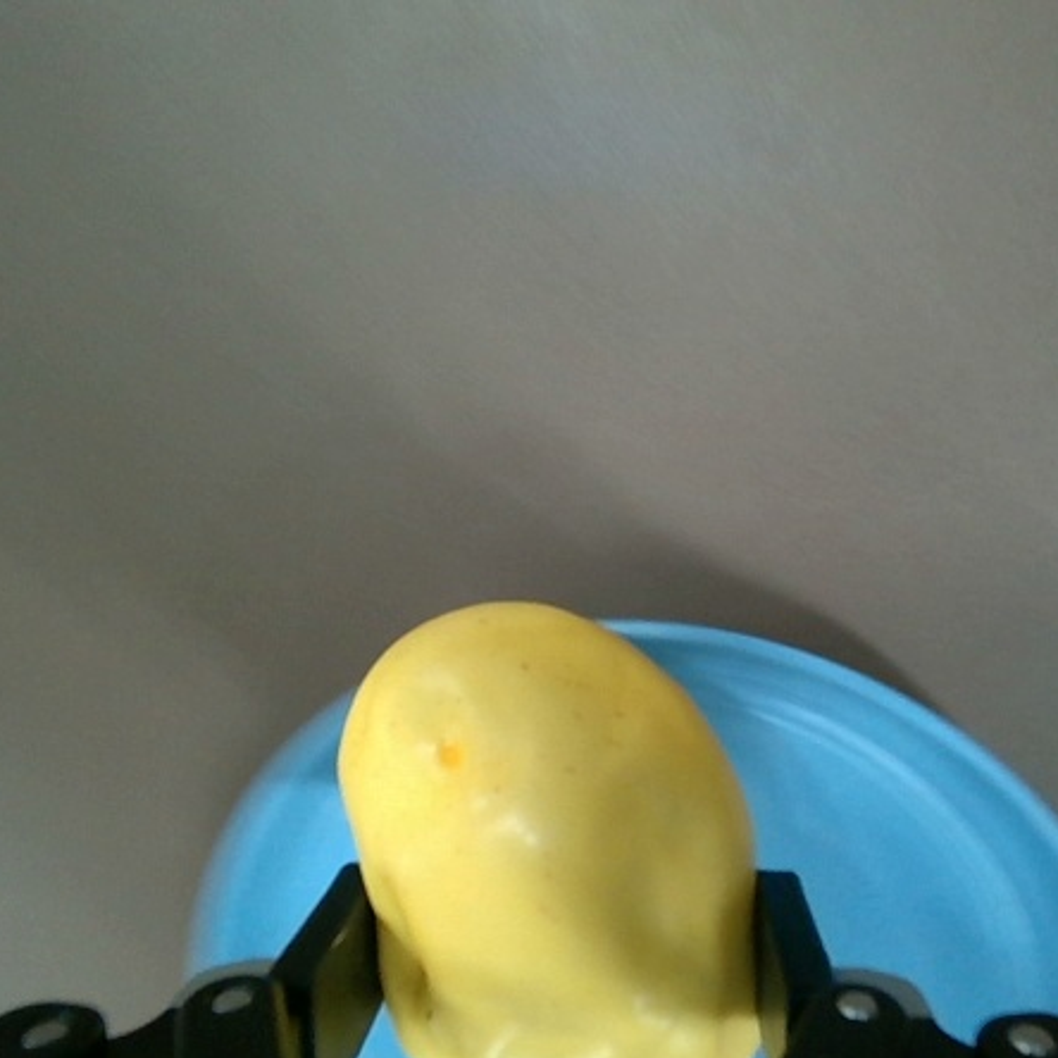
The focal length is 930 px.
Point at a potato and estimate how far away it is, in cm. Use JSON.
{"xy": [544, 797], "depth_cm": 12.8}
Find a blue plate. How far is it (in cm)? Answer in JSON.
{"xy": [947, 882], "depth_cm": 19.5}
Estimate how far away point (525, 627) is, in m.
0.14
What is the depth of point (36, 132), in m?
0.20
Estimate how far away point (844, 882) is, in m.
0.20
